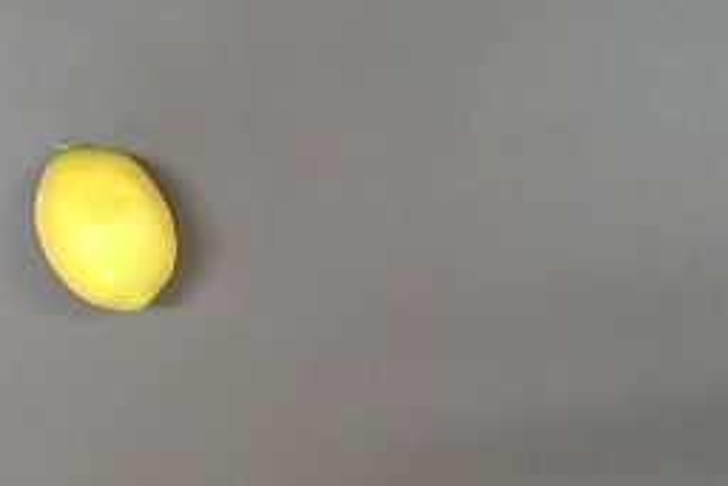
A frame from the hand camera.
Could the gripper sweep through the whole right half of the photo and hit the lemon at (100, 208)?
no
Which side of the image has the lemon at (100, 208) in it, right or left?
left
